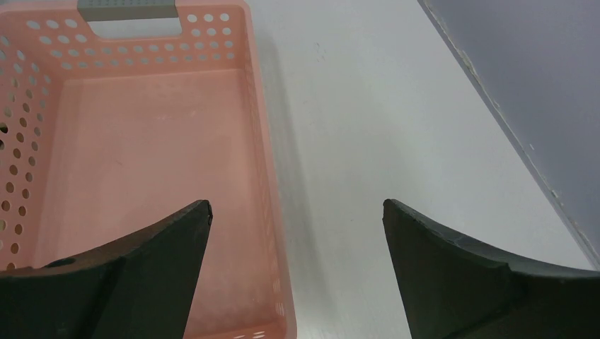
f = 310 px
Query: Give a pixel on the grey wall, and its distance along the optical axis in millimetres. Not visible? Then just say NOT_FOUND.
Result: 523,63, 372 mm
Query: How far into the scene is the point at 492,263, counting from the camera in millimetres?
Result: 72 mm
